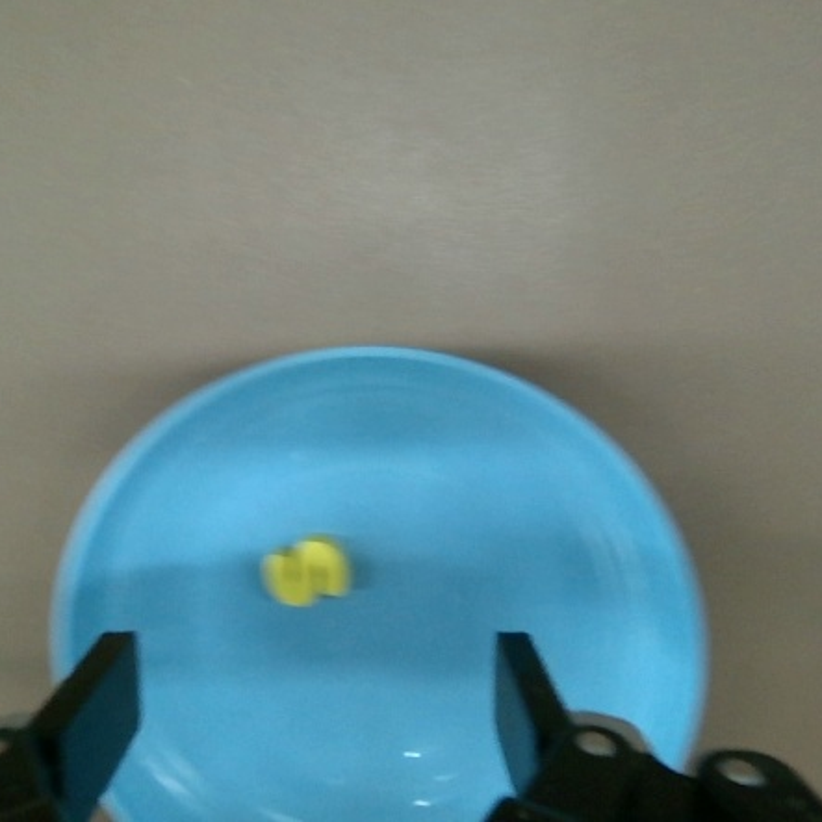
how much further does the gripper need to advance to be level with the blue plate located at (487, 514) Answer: 6.6 centimeters
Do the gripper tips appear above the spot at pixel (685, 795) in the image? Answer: Yes
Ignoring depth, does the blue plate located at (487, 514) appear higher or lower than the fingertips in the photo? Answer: Higher
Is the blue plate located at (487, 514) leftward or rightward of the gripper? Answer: Right
